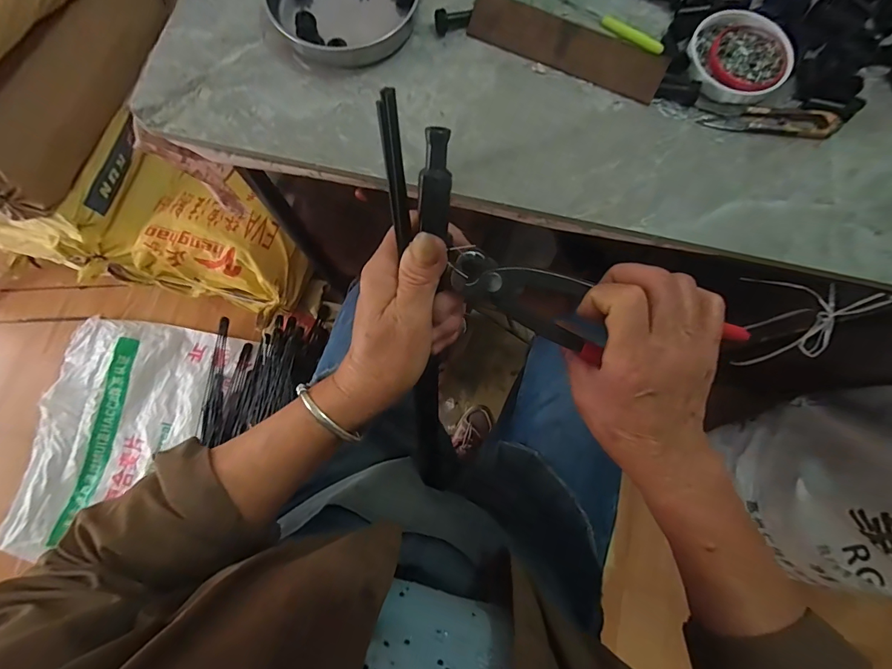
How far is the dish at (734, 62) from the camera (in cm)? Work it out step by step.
Edge pixels: (687, 54), (794, 54)
Actual size across the line of sight ≈ 10.0 cm
Size in pixels = 794 - 687 = 107 px
Focal length ≈ 420 px
Depth = focal length * actual size / size in pixels = 420 * 10.0 / 107 = 39.3 cm
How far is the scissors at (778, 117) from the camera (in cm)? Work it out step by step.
Edge pixels: (697, 109), (843, 122)
Actual size across the line of sight ≈ 13.2 cm
Size in pixels = sqrt((843 - 697)^2 + (122 - 109)^2) = 147 px
Depth = focal length * actual size / size in pixels = 420 * 13.2 / 147 = 37.7 cm
